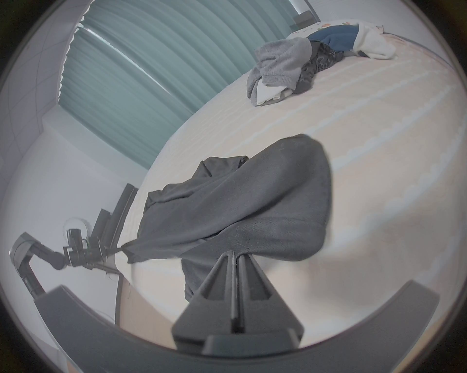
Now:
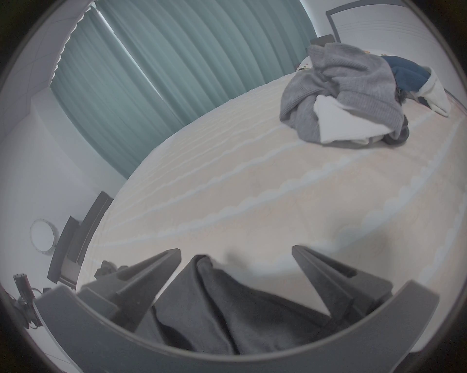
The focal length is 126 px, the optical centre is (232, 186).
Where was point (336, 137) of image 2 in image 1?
[264, 99]
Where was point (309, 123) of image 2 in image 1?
[255, 96]
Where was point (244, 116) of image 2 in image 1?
[232, 99]
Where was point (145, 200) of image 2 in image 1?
[174, 163]
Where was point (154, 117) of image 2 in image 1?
[165, 111]
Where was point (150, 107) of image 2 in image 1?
[160, 103]
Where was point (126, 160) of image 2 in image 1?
[146, 153]
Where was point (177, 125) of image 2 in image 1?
[186, 114]
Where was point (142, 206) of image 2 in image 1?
[172, 166]
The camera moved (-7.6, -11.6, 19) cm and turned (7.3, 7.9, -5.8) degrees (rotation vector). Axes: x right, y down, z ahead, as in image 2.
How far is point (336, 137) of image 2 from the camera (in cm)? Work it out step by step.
Same point in image 1: (264, 99)
Lens distortion: too large to triangulate
Depth by eye ≈ 12.6 cm
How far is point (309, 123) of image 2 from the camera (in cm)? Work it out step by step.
Same point in image 1: (255, 96)
Lens distortion: too large to triangulate
Depth by eye ≈ 16.1 cm
